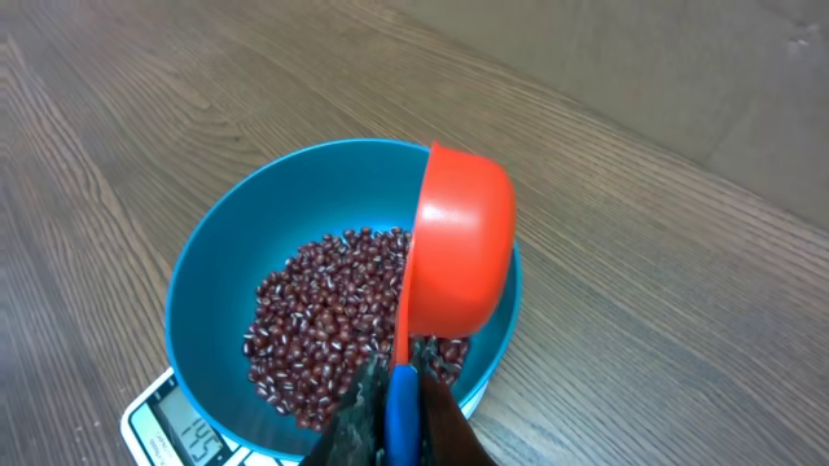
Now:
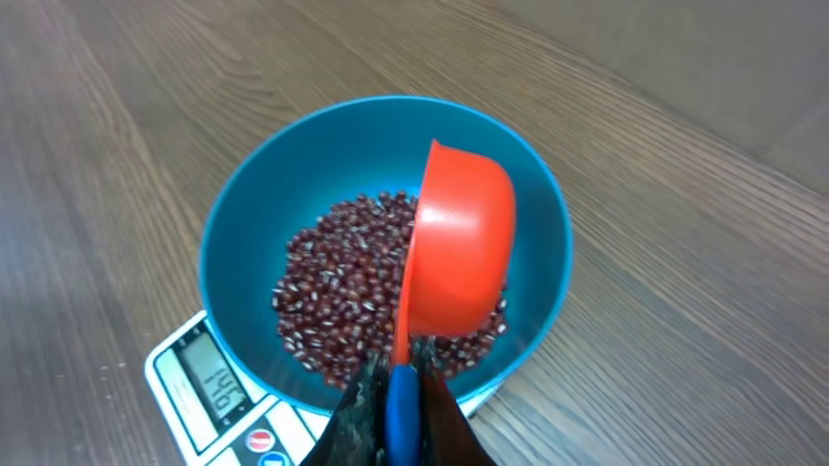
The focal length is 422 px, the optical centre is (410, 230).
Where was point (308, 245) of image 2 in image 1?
[277, 288]
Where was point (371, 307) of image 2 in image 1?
[339, 346]
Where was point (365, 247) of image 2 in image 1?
[332, 287]
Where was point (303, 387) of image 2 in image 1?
[276, 434]
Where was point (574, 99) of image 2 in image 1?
[529, 123]
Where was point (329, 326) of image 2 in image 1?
[300, 368]
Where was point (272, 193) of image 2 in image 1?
[237, 241]
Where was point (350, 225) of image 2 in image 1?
[317, 266]
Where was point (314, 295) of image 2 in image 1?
[283, 338]
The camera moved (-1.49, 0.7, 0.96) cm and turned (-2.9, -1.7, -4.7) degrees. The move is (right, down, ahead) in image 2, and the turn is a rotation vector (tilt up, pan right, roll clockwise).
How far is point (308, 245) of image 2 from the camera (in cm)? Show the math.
In image 1: (277, 288)
Lens distortion: small
Corrected for the turn = (277, 288) rotated by (2.9, 1.7, 4.7) degrees = (288, 256)
Parallax in x = 288 - 308 = -20 px
Pixels from centre = 288 - 410 = -122 px
Depth = (focal length * move right - pixels from centre * move ahead) / parallax = (422 * (-1.49) - (-122) * 0.96) / (-20) = (-628.78 - (-117.12)) / (-20) = -511.66 / (-20) = 25.6 cm
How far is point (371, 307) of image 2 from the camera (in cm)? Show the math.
In image 1: (339, 346)
Lens distortion: small
Corrected for the turn = (339, 346) rotated by (2.9, 1.7, 4.7) degrees = (344, 317)
Parallax in x = 344 - 371 = -27 px
Pixels from centre = 344 - 410 = -66 px
Depth = (focal length * move right - pixels from centre * move ahead) / parallax = (422 * (-1.49) - (-66) * 0.96) / (-27) = (-628.78 - (-63.36)) / (-27) = -565.42 / (-27) = 20.9 cm
